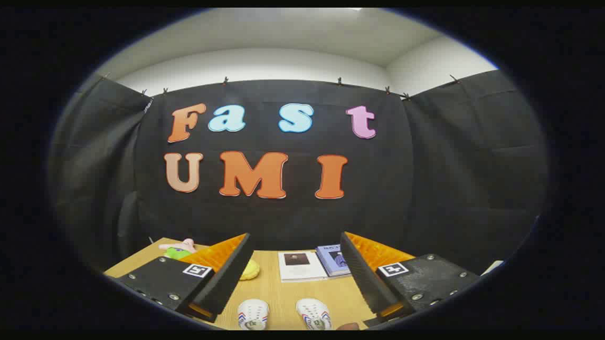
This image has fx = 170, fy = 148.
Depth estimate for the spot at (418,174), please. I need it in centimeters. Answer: 109 centimeters
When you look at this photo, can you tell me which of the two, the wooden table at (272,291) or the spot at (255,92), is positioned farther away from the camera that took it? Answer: the spot at (255,92)
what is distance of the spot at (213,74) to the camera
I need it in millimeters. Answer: 1645 millimeters
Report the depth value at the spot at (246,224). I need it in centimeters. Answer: 91 centimeters
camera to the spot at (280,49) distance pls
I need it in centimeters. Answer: 186 centimeters
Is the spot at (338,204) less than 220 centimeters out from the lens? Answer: yes
